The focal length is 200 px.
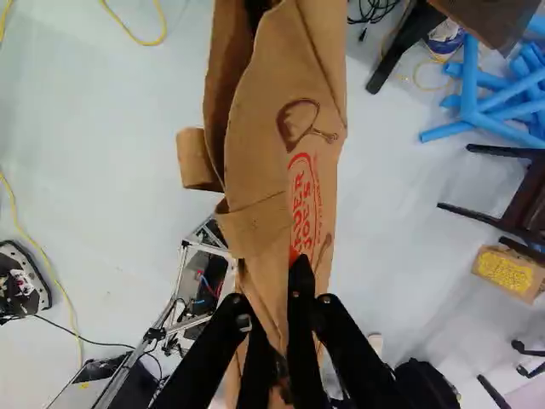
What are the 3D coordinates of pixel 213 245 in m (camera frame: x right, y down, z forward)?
(-0.222, 0.109, 0.670)

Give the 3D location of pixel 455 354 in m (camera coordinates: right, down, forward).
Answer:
(1.392, 1.130, 1.588)

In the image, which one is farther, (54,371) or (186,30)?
(54,371)

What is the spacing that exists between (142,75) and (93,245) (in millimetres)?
1112

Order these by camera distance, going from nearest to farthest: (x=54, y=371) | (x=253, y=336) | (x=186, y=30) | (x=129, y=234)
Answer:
(x=253, y=336) < (x=186, y=30) < (x=129, y=234) < (x=54, y=371)

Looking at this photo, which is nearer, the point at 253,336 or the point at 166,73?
the point at 253,336

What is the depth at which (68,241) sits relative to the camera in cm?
132.5

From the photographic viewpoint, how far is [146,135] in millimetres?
1132

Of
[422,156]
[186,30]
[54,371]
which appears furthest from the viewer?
[54,371]

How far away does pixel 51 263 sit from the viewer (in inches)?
54.08

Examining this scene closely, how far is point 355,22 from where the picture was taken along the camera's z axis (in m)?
0.965

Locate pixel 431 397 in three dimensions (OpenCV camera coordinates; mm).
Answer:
(1015, 1247, 1331)

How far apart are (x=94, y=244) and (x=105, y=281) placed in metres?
0.287

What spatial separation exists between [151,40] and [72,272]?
1.569 m

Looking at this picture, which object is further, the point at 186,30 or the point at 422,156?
the point at 422,156

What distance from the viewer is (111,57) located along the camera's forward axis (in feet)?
3.343

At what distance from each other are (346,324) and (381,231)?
4.341 ft

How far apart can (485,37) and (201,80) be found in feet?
3.636

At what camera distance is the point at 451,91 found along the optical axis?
3.410ft

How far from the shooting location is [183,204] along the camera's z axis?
1.253 metres

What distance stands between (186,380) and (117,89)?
147.8 centimetres

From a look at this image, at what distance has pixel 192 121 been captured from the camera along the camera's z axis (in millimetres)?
1108

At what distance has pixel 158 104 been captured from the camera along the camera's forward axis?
1086mm
